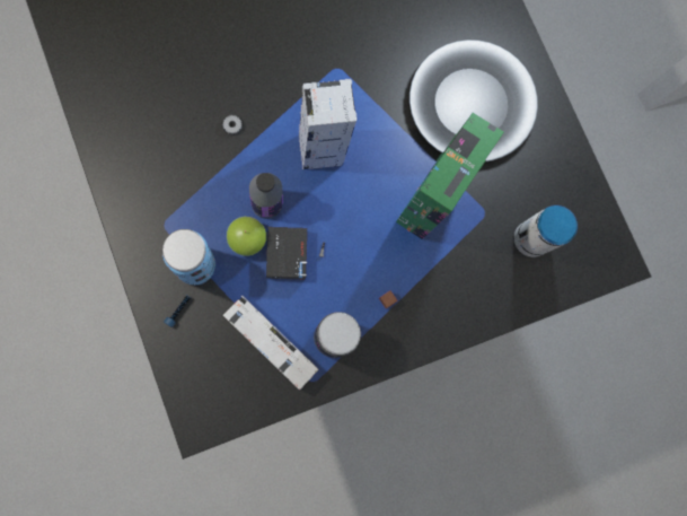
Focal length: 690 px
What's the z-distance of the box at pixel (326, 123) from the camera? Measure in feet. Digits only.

3.4

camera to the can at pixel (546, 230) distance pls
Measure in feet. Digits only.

3.8

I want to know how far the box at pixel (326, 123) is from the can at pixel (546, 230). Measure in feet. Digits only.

1.3

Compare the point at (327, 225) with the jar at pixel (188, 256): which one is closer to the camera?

jar at pixel (188, 256)

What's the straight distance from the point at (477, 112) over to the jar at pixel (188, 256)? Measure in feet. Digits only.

2.0

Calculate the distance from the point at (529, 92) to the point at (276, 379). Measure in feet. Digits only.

2.3

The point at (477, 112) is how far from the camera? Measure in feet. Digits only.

4.3

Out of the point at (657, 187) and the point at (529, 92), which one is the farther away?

point at (657, 187)

